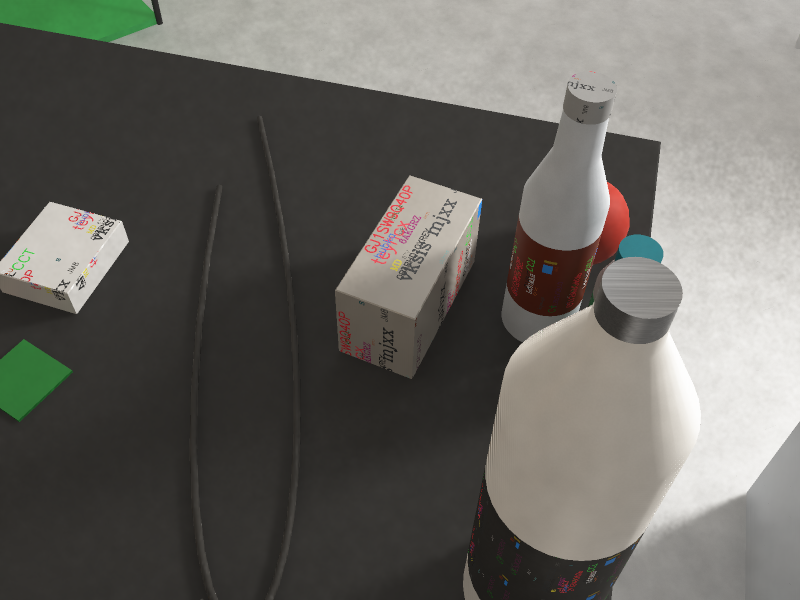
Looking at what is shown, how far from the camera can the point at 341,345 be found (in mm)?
672

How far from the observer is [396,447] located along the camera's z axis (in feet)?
2.063

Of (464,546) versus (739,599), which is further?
(739,599)

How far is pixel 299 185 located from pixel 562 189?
30.6cm

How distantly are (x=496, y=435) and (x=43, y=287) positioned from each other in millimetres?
436

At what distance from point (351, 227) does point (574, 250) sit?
23.5 centimetres

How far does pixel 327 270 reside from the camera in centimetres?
73.3

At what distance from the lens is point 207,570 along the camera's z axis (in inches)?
22.24

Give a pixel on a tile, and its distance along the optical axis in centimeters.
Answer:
[28, 379], 65.7 centimeters

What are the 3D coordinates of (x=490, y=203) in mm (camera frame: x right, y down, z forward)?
(82, -88, 785)

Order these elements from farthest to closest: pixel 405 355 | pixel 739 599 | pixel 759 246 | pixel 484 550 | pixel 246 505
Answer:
pixel 759 246, pixel 739 599, pixel 405 355, pixel 246 505, pixel 484 550

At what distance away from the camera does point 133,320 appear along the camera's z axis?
696 millimetres

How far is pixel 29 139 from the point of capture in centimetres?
82.8

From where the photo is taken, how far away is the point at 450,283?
0.677m

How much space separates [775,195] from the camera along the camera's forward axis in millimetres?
1707

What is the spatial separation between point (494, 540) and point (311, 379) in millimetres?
251

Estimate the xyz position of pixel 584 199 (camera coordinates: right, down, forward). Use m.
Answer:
(0.122, -0.066, 0.569)

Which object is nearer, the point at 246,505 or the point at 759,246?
the point at 246,505
